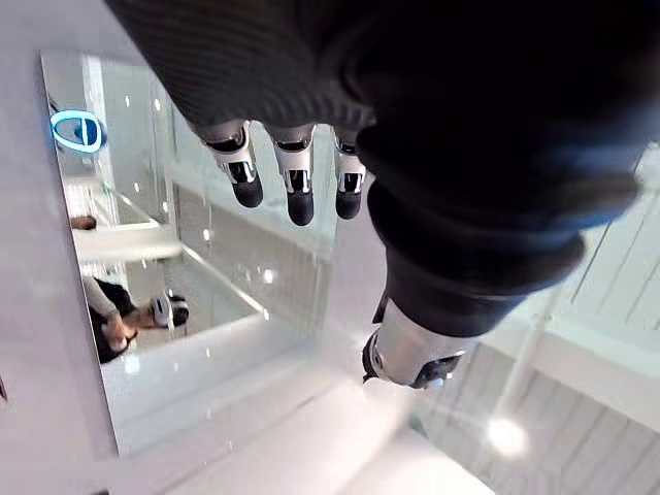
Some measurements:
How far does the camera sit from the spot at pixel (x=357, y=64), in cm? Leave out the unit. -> 7.3
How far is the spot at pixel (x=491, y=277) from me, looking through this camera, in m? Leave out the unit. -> 0.090
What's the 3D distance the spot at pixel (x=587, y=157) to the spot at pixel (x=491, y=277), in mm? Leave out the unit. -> 43
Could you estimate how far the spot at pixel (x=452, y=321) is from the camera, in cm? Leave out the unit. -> 14.8
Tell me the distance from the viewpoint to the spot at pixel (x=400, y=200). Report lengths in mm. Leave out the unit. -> 88
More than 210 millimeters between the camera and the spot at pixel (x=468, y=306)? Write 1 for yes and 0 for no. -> 0
